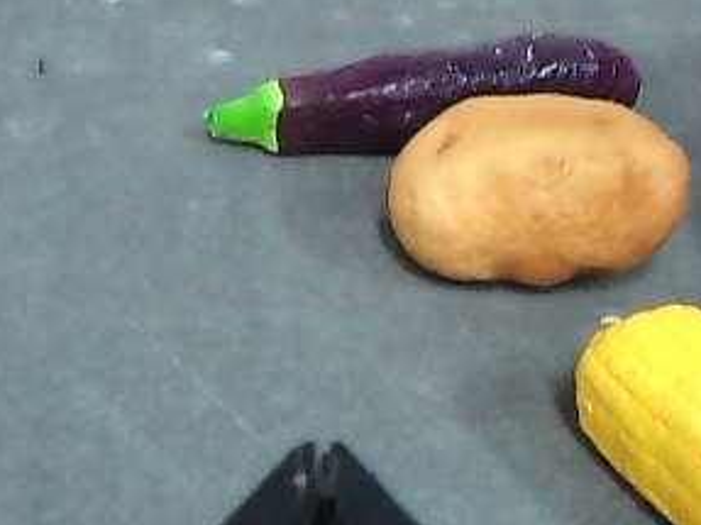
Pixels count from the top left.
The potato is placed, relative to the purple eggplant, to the right in this shot.
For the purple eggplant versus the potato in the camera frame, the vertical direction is up.
